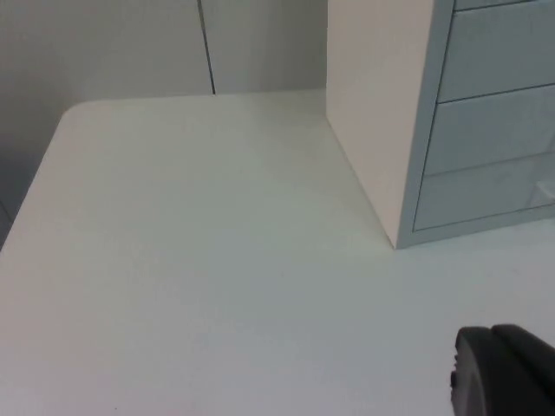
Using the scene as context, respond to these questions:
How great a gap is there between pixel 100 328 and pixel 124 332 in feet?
0.079

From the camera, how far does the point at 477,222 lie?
0.549m

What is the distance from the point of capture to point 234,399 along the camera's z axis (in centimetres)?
43.7

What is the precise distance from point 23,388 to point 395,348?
318 millimetres

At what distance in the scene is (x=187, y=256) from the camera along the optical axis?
1.819 ft

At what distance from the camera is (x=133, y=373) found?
45.8cm

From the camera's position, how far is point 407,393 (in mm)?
436

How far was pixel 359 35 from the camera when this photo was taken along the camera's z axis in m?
0.537

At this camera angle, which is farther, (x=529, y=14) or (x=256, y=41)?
(x=256, y=41)

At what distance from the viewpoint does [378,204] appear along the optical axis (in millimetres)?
573

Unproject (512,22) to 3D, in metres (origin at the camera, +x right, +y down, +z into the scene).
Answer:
(0.168, -0.142, 0.391)

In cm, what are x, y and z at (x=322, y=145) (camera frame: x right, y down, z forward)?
(5.4, -9.4, 69.0)

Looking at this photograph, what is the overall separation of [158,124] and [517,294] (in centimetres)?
50.1

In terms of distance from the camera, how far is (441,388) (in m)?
0.437

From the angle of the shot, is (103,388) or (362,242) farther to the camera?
(362,242)

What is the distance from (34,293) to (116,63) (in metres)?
0.376

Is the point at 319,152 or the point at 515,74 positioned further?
the point at 319,152

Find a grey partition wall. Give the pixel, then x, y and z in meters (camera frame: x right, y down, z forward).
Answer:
[130, 42], at (-0.208, -0.242, 0.742)
